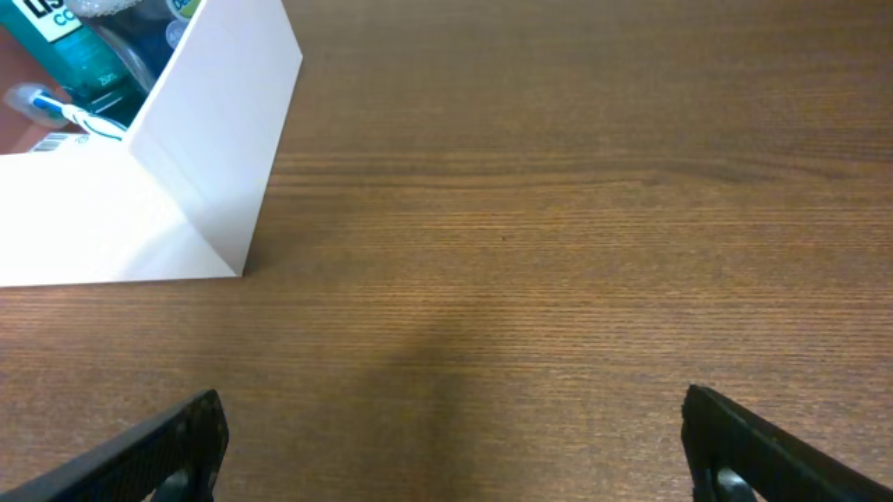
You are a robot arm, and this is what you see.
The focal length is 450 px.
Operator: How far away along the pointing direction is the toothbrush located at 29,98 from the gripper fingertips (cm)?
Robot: Only counting the approach direction, the toothbrush located at 29,98 is forward of the fingertip plane by 21 cm.
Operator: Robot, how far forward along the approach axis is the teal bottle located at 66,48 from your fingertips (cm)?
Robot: Ignoring sideways offset, the teal bottle located at 66,48 is ahead of the fingertips along the gripper's pointing direction by 20 cm.
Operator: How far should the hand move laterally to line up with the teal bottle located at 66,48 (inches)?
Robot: Seen from the wrist camera, the teal bottle located at 66,48 is offset from the fingertips by 8 in to the left.
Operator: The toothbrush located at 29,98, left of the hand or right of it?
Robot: With the gripper as reference, the toothbrush located at 29,98 sits to the left.
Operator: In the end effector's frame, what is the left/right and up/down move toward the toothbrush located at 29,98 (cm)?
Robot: Aligning the claw with the toothbrush located at 29,98 in the end effector's frame takes 25 cm to the left and 4 cm up.
